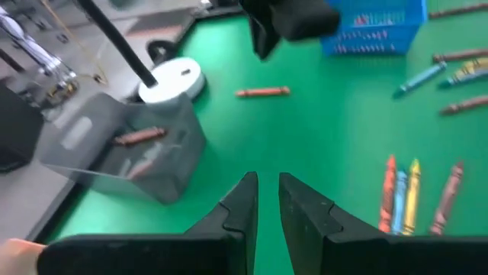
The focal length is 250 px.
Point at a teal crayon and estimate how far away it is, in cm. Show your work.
Pixel: (425, 76)
Endpoints: (393, 97), (446, 62)
Apparent size = sqrt((446 - 393)^2 + (97 - 62)^2) = 64 px
Physical size: about 9.1 cm
Distance = focal length * physical size / apparent size = 250 * 9.1 / 64 = 35.5 cm
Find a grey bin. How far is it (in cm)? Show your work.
Pixel: (84, 156)
Endpoints: (64, 128), (201, 153)
Apparent size = sqrt((201 - 64)^2 + (153 - 128)^2) = 139 px
Physical size: about 20.9 cm
Distance = focal length * physical size / apparent size = 250 * 20.9 / 139 = 37.6 cm
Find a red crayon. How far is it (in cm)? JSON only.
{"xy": [389, 184], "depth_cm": 25.9}
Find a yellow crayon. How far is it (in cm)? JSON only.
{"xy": [414, 179], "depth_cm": 25.4}
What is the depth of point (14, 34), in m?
2.528
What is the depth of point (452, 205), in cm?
23.6
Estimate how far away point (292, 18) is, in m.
0.218
